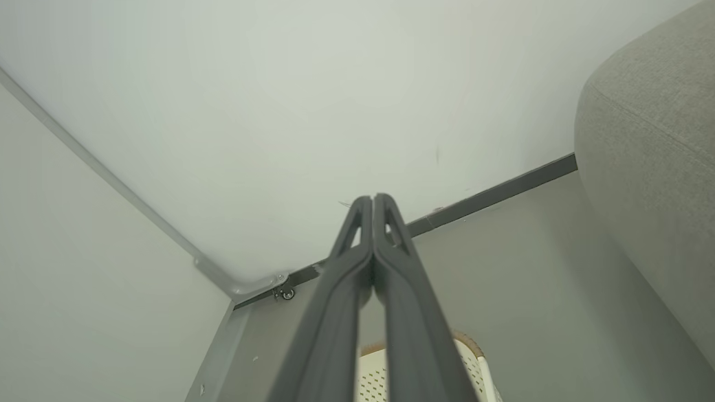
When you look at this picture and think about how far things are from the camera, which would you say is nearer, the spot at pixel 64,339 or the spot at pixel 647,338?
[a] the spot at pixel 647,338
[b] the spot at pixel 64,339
[a]
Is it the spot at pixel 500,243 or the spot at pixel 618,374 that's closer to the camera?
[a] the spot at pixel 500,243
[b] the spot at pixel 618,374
[b]
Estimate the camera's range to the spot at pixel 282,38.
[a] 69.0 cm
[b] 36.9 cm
[a]
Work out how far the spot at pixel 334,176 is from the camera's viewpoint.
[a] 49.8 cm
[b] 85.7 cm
[b]
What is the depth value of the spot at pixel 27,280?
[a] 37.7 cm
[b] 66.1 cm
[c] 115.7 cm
[b]
